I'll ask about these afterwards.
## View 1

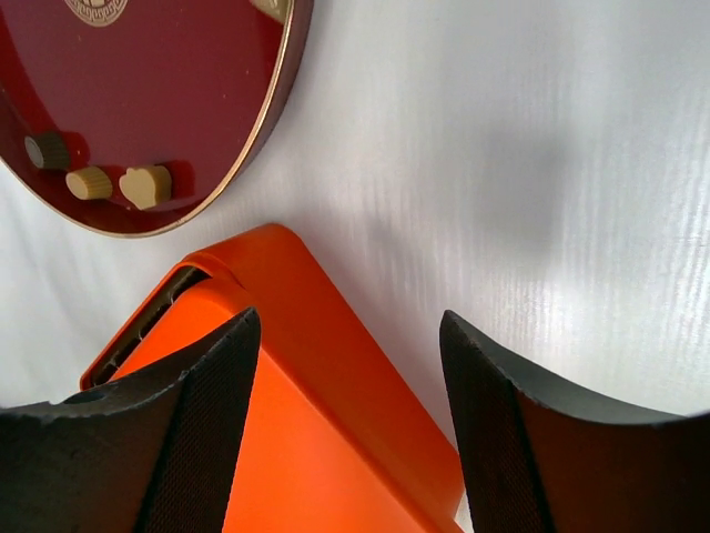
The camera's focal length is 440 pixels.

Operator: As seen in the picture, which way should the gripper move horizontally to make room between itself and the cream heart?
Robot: right
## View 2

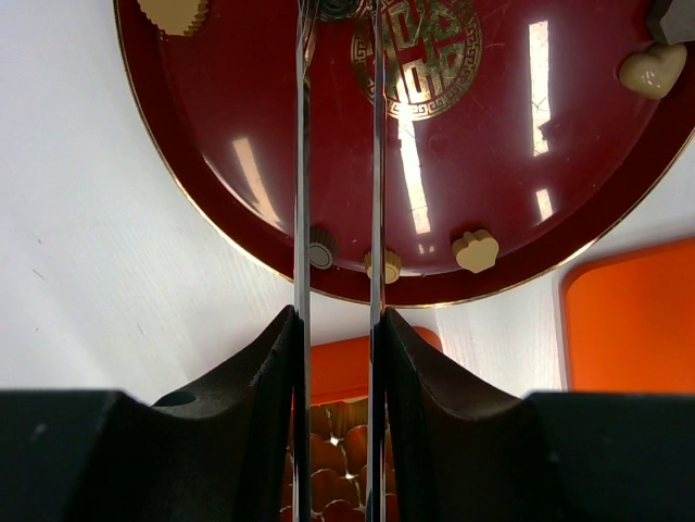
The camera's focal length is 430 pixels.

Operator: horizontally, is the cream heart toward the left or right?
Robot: right
